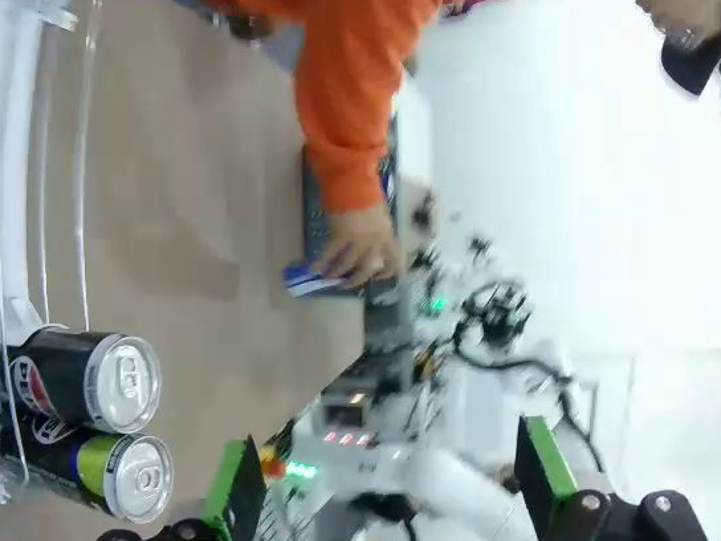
The spot at (679, 224) appears at a camera distance of three hundred seventy-three centimetres.
Relative to the camera, the spot at (675, 479) is deeper than the spot at (24, 180) by three hundred fifty-six centimetres.
The picture puts the spot at (402, 379) at a depth of two hundred eighty-four centimetres.
